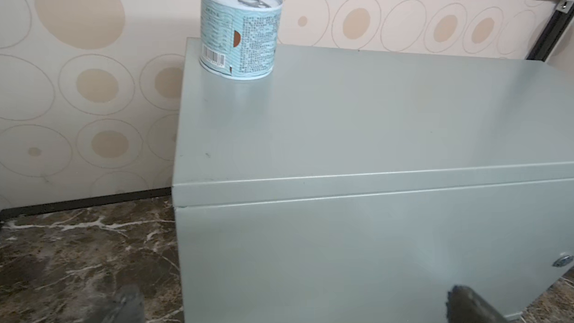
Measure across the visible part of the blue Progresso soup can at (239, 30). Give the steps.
Actual size: about 6.7 cm
Edge pixels: (201, 25), (277, 36)
Size in pixels = sqrt((277 - 201)^2 + (36 - 25)^2) = 77 px
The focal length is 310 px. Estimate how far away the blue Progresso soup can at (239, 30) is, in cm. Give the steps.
Depth = focal length * actual size / size in pixels = 310 * 6.7 / 77 = 27.0 cm
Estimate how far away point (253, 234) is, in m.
0.226
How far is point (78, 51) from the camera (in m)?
0.455
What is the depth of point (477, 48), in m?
0.739
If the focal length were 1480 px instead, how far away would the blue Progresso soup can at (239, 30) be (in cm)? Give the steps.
Depth = focal length * actual size / size in pixels = 1480 * 6.7 / 77 = 128.8 cm
